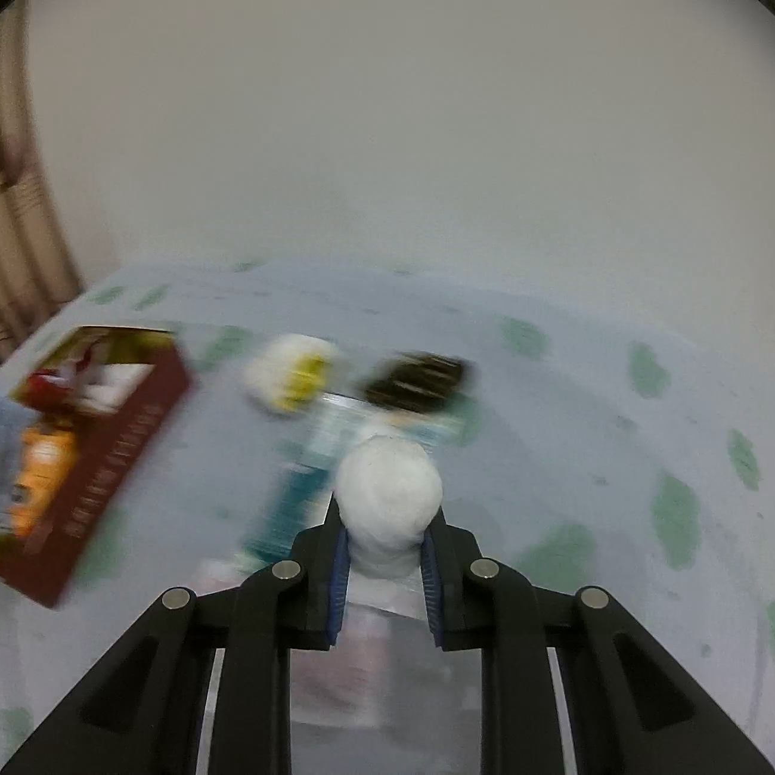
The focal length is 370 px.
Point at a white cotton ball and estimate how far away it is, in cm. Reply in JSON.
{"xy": [388, 488], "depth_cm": 9.5}
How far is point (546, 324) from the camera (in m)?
0.319
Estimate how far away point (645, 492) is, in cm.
19.8
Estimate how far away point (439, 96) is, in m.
0.245
